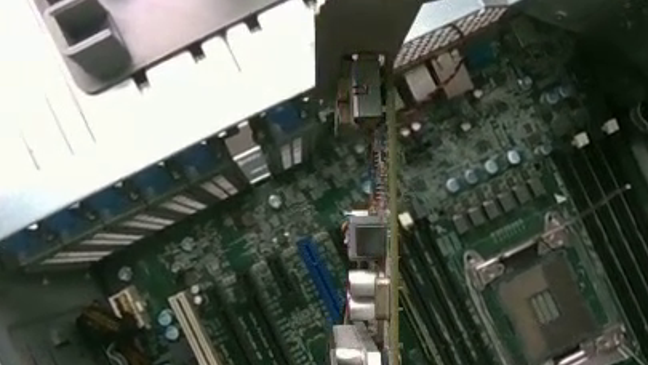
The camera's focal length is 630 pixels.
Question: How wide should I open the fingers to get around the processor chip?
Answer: 1.8 in

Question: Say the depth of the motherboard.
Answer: 15.2 in

